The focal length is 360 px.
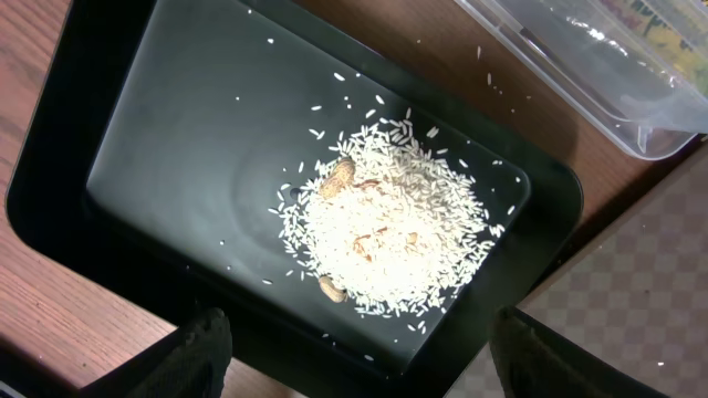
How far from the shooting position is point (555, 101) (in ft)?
0.674

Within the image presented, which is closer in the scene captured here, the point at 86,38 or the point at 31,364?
the point at 86,38

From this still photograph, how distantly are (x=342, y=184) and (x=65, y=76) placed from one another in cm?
16.0

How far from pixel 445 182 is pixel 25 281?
0.302 metres

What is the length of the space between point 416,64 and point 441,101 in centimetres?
3.0

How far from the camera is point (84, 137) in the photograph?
0.717 feet

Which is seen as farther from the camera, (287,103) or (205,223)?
(205,223)

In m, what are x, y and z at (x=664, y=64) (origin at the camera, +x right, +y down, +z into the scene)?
(0.160, -0.071, 0.185)

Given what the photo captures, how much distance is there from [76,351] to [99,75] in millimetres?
205

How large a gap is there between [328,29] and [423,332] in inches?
7.69

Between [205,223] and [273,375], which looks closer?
[273,375]

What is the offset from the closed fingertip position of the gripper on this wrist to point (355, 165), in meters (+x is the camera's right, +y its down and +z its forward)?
(0.000, -0.054, 0.121)

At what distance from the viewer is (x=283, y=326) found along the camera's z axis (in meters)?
0.245

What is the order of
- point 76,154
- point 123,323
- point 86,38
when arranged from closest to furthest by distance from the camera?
point 86,38
point 76,154
point 123,323

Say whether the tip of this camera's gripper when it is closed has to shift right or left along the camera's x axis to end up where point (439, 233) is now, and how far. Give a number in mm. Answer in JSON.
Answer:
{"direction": "right", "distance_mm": 52}

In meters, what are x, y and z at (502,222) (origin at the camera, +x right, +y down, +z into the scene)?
(0.090, 0.014, 0.221)

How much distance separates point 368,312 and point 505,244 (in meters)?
0.098

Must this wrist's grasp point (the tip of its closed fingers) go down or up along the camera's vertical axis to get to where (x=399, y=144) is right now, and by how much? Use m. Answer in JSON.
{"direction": "up", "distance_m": 0.067}

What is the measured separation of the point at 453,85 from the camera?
0.207 meters

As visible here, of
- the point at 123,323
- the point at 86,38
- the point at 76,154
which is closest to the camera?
the point at 86,38

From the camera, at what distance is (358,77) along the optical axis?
207 mm

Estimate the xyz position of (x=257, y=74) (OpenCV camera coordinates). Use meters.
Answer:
(-0.059, -0.074, 0.211)

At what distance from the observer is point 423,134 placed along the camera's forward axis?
0.212m

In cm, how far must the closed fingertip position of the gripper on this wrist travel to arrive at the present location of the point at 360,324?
15.6

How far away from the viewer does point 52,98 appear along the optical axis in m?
0.190

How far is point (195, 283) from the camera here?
0.240m

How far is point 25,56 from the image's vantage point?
0.219 m
